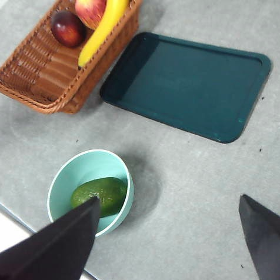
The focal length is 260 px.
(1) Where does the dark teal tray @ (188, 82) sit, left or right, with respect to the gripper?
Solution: Right, no doubt.
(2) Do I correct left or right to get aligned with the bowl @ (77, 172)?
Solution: I'm going with left.
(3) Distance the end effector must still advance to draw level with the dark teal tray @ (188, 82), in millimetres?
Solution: Something like 346 millimetres.
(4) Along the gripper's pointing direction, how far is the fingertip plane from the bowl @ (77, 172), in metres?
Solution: About 0.246 metres along the axis.
